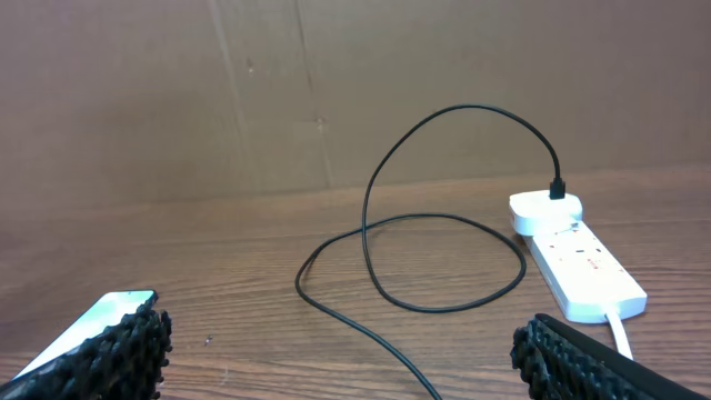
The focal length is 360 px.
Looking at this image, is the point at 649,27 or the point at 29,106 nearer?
the point at 649,27

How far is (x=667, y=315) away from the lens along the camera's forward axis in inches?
11.91

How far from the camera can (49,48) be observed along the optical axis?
0.65 metres

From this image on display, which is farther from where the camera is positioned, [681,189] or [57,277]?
[57,277]

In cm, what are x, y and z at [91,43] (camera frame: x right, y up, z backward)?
(-46.0, 27.2, -63.0)

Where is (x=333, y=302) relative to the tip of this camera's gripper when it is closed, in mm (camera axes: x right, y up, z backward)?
(-19, -76, -287)

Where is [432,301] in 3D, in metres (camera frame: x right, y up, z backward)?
(0.081, -0.104, -0.361)

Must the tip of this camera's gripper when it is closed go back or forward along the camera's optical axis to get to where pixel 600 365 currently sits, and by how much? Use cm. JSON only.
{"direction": "back", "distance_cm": 2.6}

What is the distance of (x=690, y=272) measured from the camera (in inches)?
13.41

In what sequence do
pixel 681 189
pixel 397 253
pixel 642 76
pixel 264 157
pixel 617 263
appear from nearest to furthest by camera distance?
pixel 617 263 → pixel 397 253 → pixel 681 189 → pixel 642 76 → pixel 264 157

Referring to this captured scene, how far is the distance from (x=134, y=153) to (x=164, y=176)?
0.07 metres

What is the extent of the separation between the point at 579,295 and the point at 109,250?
0.65 metres

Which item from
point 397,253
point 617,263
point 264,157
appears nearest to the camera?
point 617,263

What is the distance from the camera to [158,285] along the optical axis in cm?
46.5

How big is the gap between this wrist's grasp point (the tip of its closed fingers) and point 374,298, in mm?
294

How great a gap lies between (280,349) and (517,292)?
23.5 cm

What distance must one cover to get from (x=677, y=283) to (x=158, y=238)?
669mm

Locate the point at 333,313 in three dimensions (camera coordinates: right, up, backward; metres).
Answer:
(-0.018, -0.113, -0.351)

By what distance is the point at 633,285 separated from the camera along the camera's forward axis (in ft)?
1.02

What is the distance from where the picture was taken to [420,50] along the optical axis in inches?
21.62

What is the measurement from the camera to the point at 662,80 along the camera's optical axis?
51.1 cm

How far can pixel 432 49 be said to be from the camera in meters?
0.55

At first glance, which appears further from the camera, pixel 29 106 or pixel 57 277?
pixel 29 106

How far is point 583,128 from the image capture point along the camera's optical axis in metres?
0.56

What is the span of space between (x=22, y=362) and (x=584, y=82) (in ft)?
2.57

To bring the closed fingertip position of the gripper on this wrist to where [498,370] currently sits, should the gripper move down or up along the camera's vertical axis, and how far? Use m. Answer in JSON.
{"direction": "down", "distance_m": 0.101}

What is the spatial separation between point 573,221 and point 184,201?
664 mm
